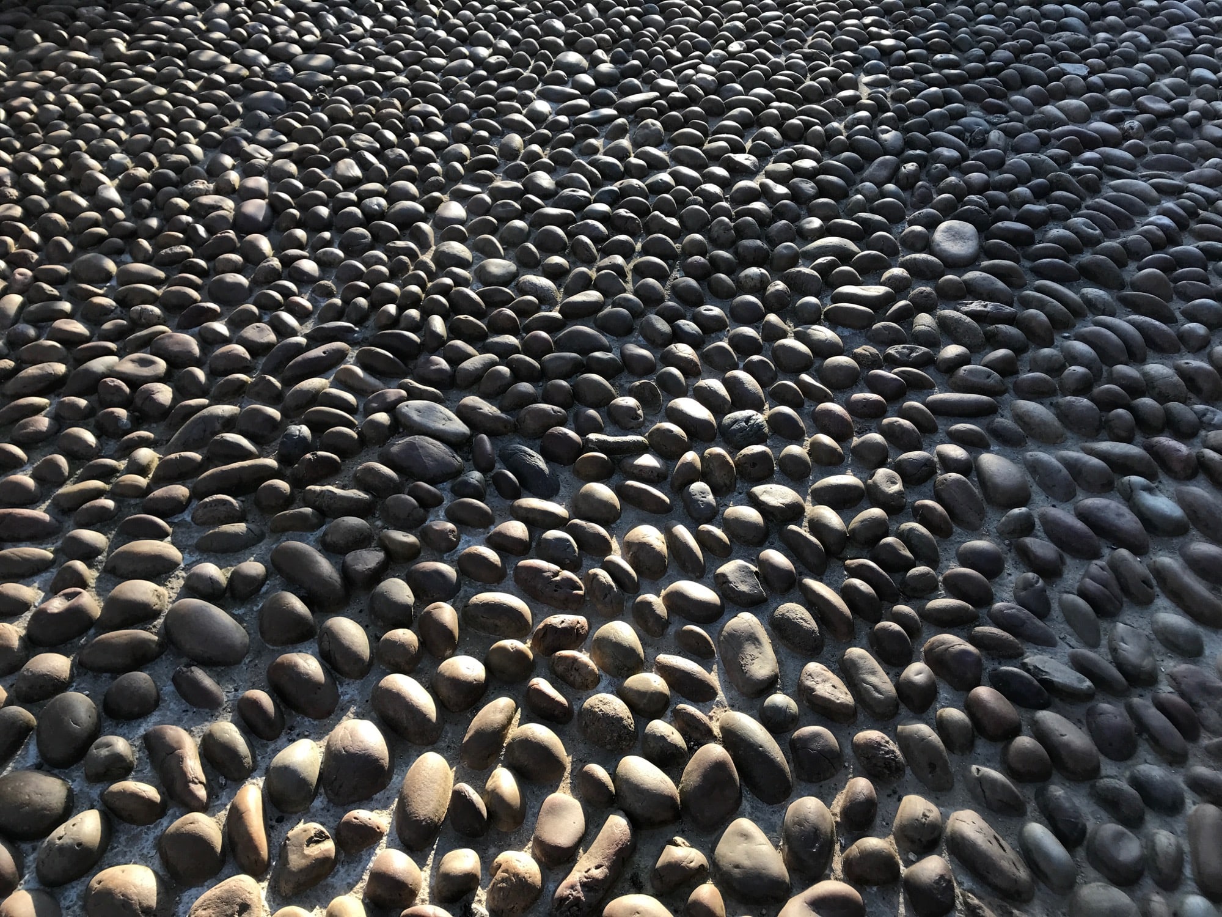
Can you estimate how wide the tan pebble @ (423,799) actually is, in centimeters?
approx. 3.2 centimeters
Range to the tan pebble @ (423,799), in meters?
approx. 0.724 meters
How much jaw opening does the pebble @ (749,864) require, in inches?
approx. 2.1 inches
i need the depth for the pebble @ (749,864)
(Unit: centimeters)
approx. 70.3 centimeters
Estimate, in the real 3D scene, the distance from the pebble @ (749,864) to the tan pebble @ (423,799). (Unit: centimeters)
approx. 20.5 centimeters
